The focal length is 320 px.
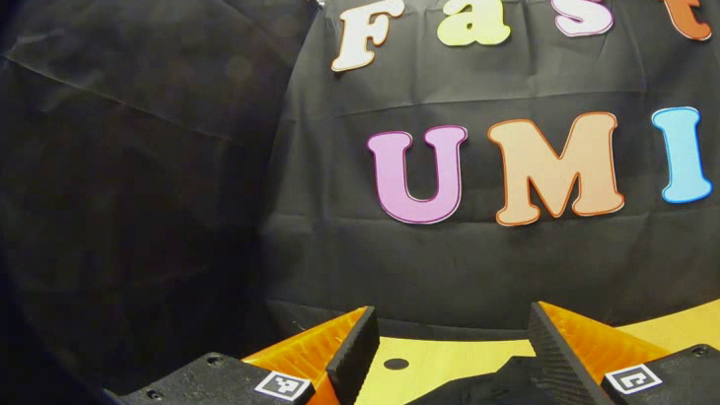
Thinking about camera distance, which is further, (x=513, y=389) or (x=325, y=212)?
(x=325, y=212)

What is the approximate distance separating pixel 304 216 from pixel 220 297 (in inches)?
15.95

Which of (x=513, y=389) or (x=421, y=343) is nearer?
(x=513, y=389)

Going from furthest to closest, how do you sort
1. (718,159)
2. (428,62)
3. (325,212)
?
(325,212) > (428,62) > (718,159)

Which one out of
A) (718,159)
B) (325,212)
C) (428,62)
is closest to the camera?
(718,159)

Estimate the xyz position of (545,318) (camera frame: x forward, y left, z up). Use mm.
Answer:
(116, -78, -64)

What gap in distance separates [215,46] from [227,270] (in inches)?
27.23

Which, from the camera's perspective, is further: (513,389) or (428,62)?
(428,62)

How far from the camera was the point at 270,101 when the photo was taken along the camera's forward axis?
0.993 metres

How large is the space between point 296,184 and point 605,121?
0.940 metres

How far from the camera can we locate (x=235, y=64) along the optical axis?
30.53 inches

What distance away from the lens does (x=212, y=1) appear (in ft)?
1.938

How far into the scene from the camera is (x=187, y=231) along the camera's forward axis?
710 mm

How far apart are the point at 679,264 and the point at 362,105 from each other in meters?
1.080

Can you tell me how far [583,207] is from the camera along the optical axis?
614 mm

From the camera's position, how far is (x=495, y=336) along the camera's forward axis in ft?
2.421

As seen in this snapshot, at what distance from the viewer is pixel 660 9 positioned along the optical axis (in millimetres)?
403

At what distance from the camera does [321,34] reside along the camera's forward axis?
108.1cm

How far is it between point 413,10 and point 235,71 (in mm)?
638

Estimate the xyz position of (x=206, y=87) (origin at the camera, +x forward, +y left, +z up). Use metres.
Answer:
(0.695, 0.420, 0.305)

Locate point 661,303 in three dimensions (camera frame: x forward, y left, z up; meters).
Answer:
(0.502, -0.746, -0.364)

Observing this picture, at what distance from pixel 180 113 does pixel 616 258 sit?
113.3 cm

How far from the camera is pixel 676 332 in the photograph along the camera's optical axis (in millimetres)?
368
